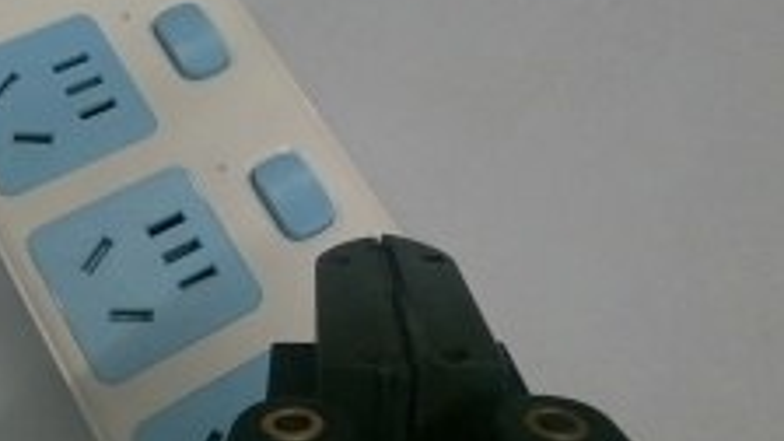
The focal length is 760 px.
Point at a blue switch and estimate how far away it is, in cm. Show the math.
Pixel: (295, 197)
Edge pixels: (268, 157), (318, 233)
Size in pixels = √((318 − 268)² + (233 − 157)²) = 91 px
Real size ≈ 1.9 cm
Depth = focal length × real size / size in pixels = 760 × 1.9 / 91 = 15.9 cm
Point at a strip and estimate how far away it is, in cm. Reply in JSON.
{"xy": [92, 183], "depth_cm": 14.9}
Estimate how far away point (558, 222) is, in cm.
19.6
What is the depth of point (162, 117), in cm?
15.7
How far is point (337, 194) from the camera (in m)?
0.16
